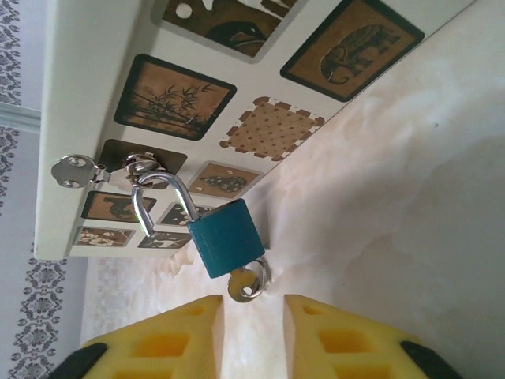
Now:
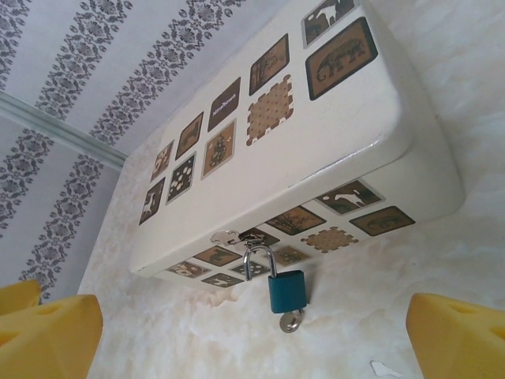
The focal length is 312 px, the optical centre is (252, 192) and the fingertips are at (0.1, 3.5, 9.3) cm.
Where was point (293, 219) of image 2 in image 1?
[170, 100]
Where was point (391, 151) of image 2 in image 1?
out of view
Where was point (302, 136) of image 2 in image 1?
out of view
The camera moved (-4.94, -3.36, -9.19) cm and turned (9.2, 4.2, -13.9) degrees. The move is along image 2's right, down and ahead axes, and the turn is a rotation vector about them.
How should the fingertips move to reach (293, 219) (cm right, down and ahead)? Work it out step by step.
Match in image 1: (170, 100)
Lens distortion: small
Without the rotation = (170, 100) rotated by (-9.2, -4.2, 13.9) degrees = (167, 132)
Parallax in x = 167 - 293 = -126 px
Pixels from centre = 167 - 252 = -85 px
Depth = (focal length * move right - pixels from centre * move ahead) / parallax = (312 * (-4.94) - (-85) * (-9.19)) / (-126) = (-1541.28 - 781.15) / (-126) = -2322.43 / (-126) = 18.4 cm
Right of the camera = (x - centre x) * depth / focal length = (293 - 252) * 18.4 / 312 = 2.4 cm
Down from the camera = (y - centre y) * depth / focal length = (219 - 192) * 18.4 / 312 = 1.6 cm
Offset = (right, down, depth) - fingertips = (2.4, 1.6, 18.4) - (0.1, 3.5, 9.3) = (2.3, -1.9, 9.1) cm
Between the fingers? no
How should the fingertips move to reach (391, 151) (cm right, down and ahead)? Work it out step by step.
Match in image 1: out of view, so can't triangulate
Depth by eye: about 12.9 cm
Right of the camera = (x - centre x) * depth / focal length = (391 - 252) * 12.9 / 312 = 5.7 cm
Down from the camera = (y - centre y) * depth / focal length = (151 - 192) * 12.9 / 312 = -1.7 cm
Offset = (right, down, depth) - fingertips = (5.7, -1.7, 12.9) - (0.1, 3.5, 9.3) = (5.6, -5.2, 3.6) cm
Between the fingers? no
